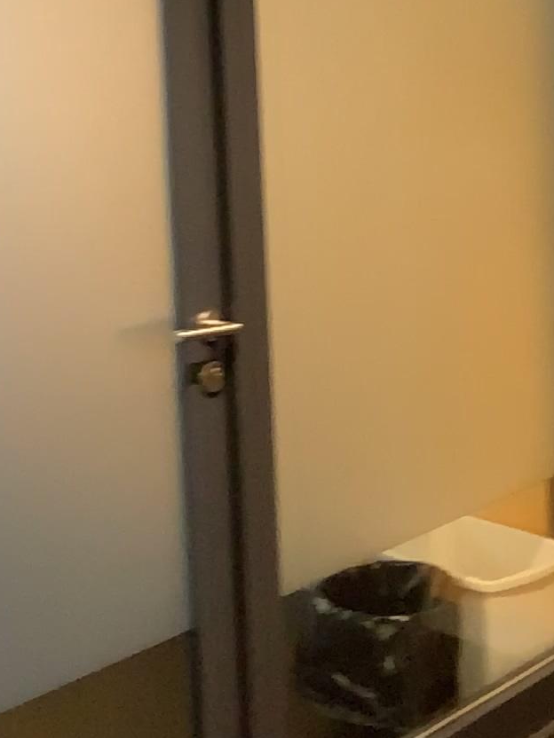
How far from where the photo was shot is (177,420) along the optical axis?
2.33 meters

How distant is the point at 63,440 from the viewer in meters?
2.17

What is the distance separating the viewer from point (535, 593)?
331 cm

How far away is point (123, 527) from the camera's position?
2.28m

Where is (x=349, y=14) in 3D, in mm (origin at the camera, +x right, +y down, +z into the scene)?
(131, -635, 2500)

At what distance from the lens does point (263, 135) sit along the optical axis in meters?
2.36

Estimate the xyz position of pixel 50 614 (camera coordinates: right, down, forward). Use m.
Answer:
(-0.34, 0.36, 2.17)

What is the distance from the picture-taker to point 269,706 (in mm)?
2488

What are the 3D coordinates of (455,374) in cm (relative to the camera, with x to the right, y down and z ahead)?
(37, 1, 298)

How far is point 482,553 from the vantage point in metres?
3.43

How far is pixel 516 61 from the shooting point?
313 cm

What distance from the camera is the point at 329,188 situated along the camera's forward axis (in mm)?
2507
